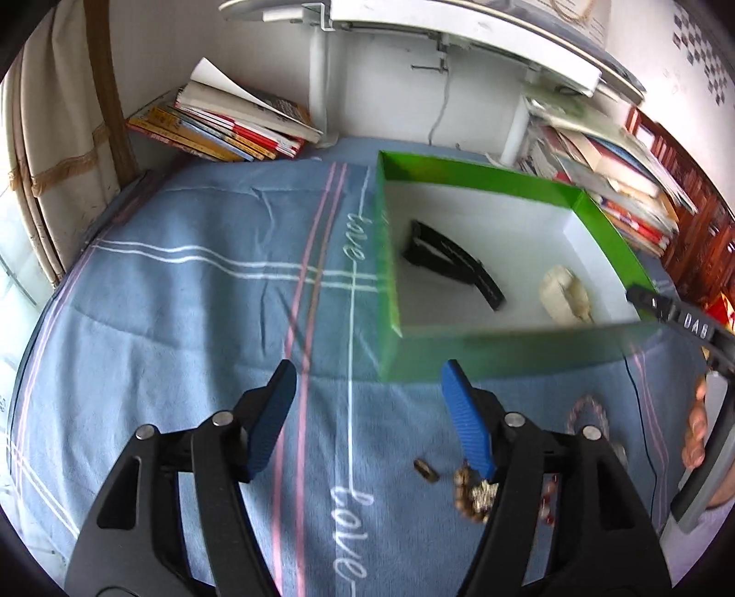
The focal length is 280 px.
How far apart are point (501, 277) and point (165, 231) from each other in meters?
0.376

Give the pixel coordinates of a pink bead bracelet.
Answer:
(586,413)

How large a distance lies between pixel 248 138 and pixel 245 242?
19.0cm

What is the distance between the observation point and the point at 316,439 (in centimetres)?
15.9

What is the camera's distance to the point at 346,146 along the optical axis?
0.434 m

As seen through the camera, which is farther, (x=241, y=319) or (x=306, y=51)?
(x=306, y=51)

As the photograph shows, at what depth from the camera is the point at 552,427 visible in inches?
6.51

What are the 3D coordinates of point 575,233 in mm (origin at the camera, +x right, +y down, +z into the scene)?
(275, -76, 293)

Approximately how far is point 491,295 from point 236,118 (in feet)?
1.201

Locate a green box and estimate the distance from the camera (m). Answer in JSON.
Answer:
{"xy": [483, 172], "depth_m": 0.263}

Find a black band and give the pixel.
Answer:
(454,266)

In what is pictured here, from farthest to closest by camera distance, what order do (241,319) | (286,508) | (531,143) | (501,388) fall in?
(531,143)
(241,319)
(501,388)
(286,508)

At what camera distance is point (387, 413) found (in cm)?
17.4

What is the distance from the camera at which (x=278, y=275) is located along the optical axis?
0.239m

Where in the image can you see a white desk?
[459,32]

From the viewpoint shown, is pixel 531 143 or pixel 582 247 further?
pixel 531 143

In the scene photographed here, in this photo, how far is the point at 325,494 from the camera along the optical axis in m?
0.137

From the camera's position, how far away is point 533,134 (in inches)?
13.49

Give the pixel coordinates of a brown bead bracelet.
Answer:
[475, 494]

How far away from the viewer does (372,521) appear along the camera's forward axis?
0.418 feet

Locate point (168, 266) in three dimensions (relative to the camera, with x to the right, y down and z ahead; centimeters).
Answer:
(-20.1, -2.6, 23.5)

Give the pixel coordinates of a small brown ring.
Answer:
(424,469)

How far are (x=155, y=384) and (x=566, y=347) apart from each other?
0.300m
